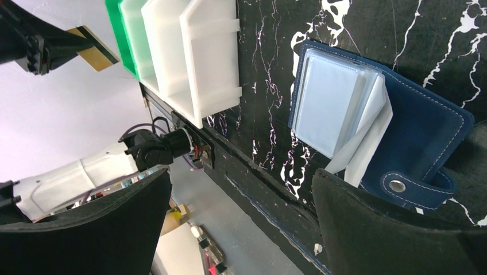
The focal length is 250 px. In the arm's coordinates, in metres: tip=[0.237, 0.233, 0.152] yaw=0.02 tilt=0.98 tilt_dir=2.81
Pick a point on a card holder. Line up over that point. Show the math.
Card holder: pixel (406, 179)
Where the gripper would land: (361, 113)
Gap right in the image ≈ 0.060 m
Gap up in the image ≈ -0.011 m
Image right, in the arm's axes = (cos(yaw), sin(yaw)) = (cos(0.02), sin(0.02)) = (1.000, 0.020)
Image up, in the arm's axes = (-sin(yaw), cos(yaw)) = (-0.020, 1.000)
Move = gap right × image right + gap up × image up = 0.060 × (1.000, 0.020) + (-0.011) × (-0.020, 1.000) = (0.060, -0.010) m
New position = tip + move = (0.237, 0.233) + (0.060, -0.010) = (0.297, 0.223) m
Distance to move = √(0.060² + (-0.010)²) = 0.061 m
Already lined up (within 0.02 m)? 0.061 ≥ 0.02, so no
